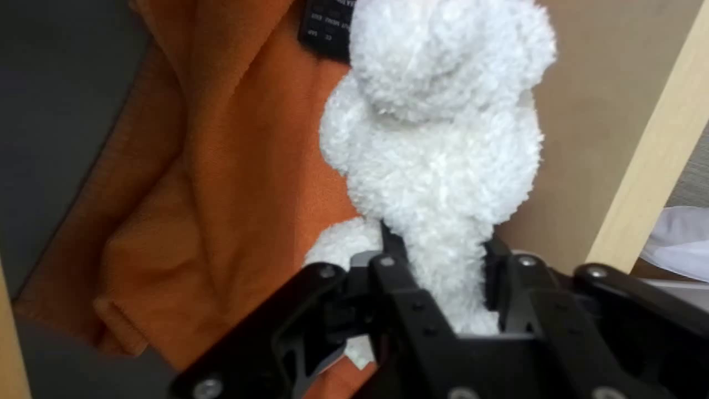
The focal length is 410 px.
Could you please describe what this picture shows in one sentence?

A black gripper has its jaws around a fluffy white stuffed toy, with an orange cloth and part of a black device with buttons behind it.

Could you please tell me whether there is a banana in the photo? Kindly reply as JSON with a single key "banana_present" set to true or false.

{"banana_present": false}

What's the camera depth reading for the spot at pixel <265, 199> in cm?

In this image, the depth of the spot at pixel <265, 199> is roughly 31.7 centimetres.

From the camera's point of view, which is nearer: the orange cloth seen at <243, 166> or the remote seen at <326, 27>?

Checking the orange cloth seen at <243, 166> against the remote seen at <326, 27>, the one with less depth is the remote.

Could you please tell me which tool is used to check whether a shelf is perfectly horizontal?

A spirit level

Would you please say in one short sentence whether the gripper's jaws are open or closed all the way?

The jaws are partly open, with a plush toy between them.

